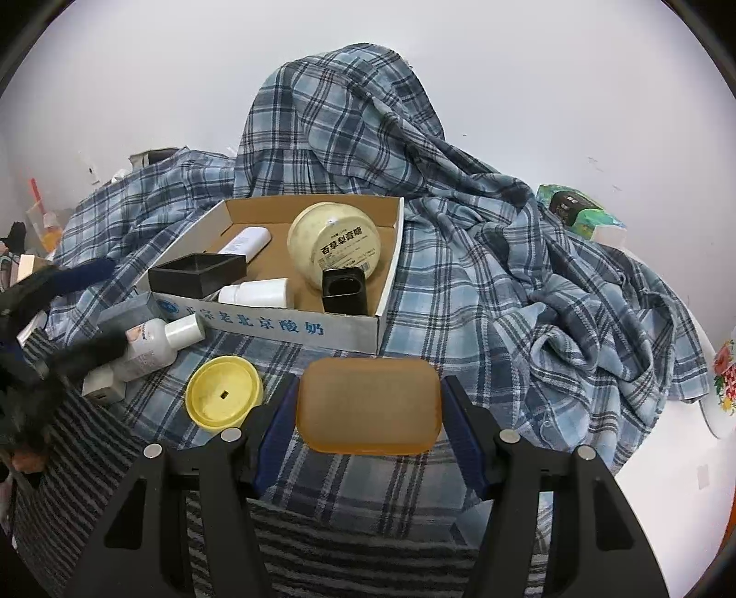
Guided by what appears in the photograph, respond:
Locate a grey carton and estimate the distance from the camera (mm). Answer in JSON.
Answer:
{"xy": [129, 313], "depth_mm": 175}

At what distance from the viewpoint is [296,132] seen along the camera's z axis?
0.309 m

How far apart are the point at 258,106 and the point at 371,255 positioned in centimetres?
25.7

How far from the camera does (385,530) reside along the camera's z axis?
11.4 centimetres

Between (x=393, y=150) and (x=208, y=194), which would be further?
(x=208, y=194)

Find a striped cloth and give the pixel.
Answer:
(74, 460)

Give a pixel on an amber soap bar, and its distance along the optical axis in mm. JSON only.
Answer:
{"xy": [368, 405], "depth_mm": 108}

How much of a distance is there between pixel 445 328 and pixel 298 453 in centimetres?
14.1

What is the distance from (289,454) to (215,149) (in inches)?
23.28

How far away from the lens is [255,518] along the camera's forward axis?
10.5 cm

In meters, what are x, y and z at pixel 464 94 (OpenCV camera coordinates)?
(0.155, -0.337, 0.335)

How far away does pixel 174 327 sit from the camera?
18.3 centimetres

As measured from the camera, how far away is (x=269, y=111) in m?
0.279

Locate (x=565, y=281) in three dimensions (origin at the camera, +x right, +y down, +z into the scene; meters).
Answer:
(0.180, -0.023, 0.211)

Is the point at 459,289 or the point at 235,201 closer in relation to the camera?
the point at 459,289

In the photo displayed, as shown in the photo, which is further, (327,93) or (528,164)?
(528,164)

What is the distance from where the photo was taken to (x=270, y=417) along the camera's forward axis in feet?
0.280

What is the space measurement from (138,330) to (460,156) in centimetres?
36.6

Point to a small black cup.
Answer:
(344, 291)

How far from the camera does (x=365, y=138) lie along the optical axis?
11.50 inches

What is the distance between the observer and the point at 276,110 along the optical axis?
280 mm
